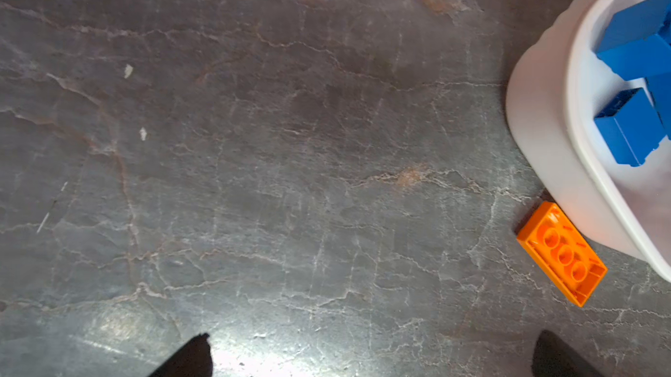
Question: From the camera's view, which way, left or right, would the orange lego seen at (x=552, y=241) need to slide to meet the gripper?
Answer: left

Question: Does a band rising from the image's bottom edge touch the orange lego seen at (x=552, y=241) before it touches the blue lego seen at (x=630, y=126)?
Answer: yes

